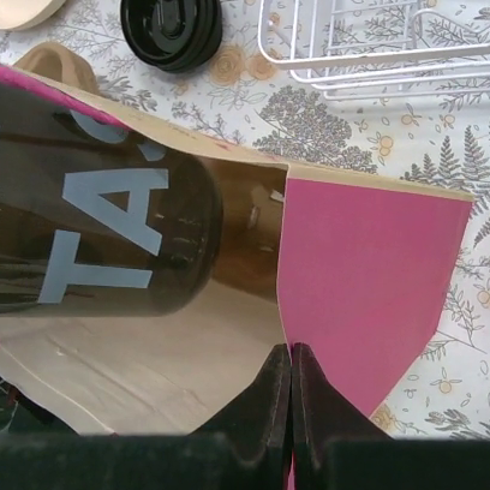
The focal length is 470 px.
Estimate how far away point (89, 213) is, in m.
0.14
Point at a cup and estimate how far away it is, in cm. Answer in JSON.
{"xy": [49, 210], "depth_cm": 12.9}
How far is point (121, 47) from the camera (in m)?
0.50
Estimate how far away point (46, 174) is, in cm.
12.7
